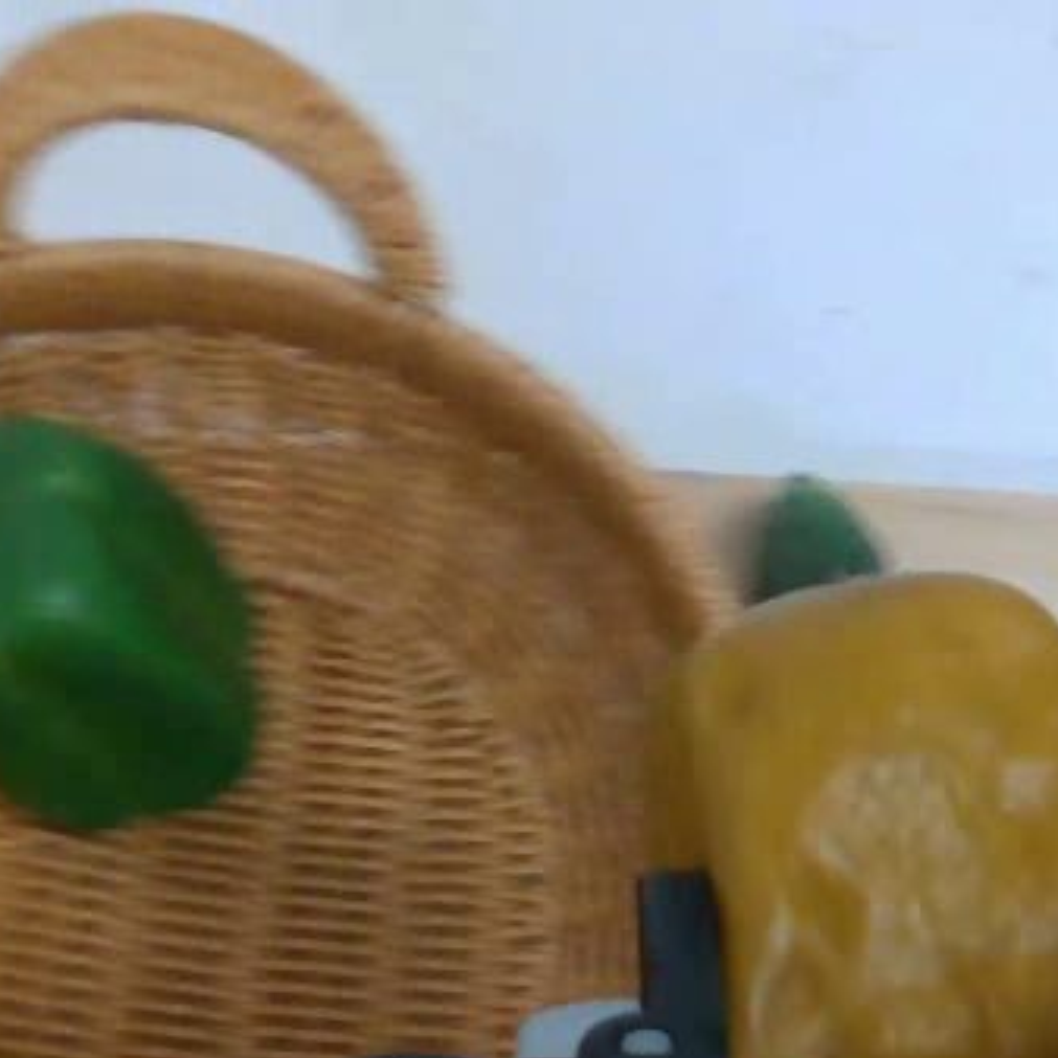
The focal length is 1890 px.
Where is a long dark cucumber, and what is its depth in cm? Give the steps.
Position in the image: (811, 535)
Opposite edges: (746, 546), (859, 519)
Span in the image = √((859 - 746)² + (546 - 519)²) = 116 px
Real span ≈ 2.8 cm
Distance = focal length × real span / span in the image = 1890 × 2.8 / 116 = 45.6 cm
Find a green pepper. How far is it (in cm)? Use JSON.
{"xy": [61, 623], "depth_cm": 37.5}
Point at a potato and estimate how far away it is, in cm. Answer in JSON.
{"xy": [915, 893], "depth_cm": 17.7}
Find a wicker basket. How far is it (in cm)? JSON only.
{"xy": [397, 943], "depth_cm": 43.5}
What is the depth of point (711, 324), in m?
0.521
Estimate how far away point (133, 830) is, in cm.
44.2
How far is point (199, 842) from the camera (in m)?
0.441
